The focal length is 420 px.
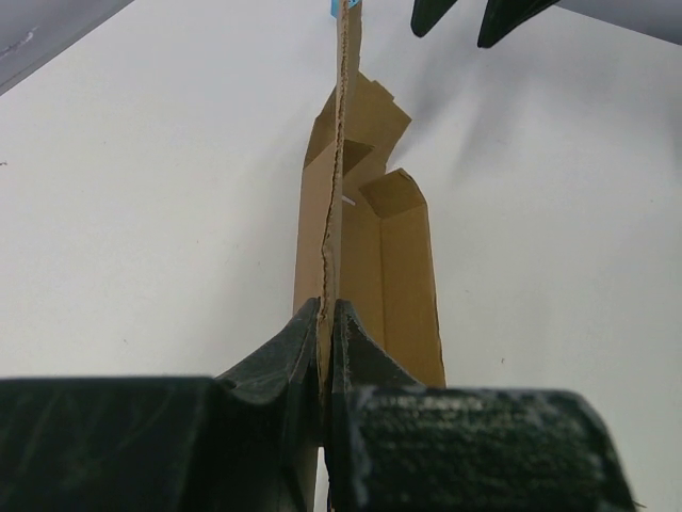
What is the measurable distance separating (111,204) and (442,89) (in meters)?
0.372

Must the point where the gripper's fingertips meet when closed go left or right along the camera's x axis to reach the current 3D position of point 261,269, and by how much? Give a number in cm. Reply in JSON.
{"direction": "left", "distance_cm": 6.7}

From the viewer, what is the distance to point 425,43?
520 millimetres

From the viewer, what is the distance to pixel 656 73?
52.4cm

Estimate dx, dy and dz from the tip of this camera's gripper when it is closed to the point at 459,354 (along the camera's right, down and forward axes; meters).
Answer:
(0.095, 0.059, 0.181)

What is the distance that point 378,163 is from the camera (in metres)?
0.368

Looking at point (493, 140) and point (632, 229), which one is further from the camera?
point (493, 140)

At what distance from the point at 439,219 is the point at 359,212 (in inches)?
3.34

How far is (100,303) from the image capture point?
1.083 feet

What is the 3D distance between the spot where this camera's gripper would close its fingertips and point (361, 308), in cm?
17.4

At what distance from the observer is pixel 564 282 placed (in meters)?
0.369

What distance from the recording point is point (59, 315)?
32.3cm

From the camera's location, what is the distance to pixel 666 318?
358 millimetres

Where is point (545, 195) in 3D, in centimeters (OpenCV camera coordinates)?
(19.9, -6.4, 41.4)

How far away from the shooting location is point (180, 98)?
0.446 meters

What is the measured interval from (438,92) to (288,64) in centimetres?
17.7

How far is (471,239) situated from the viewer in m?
0.383

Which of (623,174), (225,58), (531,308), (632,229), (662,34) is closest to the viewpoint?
(531,308)

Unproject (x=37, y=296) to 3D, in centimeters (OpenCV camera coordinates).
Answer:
(-24.6, 2.9, 32.9)

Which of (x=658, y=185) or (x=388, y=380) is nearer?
(x=388, y=380)

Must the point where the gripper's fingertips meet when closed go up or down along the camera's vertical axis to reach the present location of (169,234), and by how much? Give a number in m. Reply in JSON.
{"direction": "up", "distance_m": 0.039}

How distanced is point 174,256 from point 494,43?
0.962 feet

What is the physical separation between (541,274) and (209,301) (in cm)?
28.8

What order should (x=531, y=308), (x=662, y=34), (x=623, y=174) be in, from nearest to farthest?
(x=531, y=308) < (x=623, y=174) < (x=662, y=34)

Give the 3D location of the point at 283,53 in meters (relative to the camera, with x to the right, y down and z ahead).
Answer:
(-0.073, -0.245, 0.493)

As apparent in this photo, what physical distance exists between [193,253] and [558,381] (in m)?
0.317

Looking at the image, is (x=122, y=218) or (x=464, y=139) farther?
(x=464, y=139)
